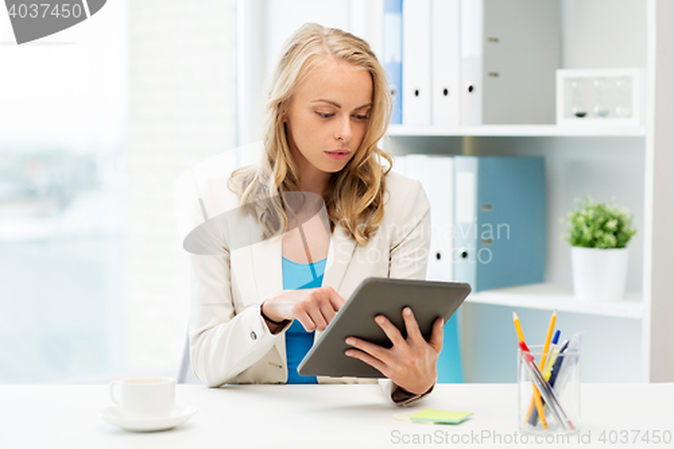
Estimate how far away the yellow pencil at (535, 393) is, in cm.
186.8
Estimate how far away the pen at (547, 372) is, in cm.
186.6
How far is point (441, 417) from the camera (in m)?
1.948
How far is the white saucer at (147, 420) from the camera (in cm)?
188.1
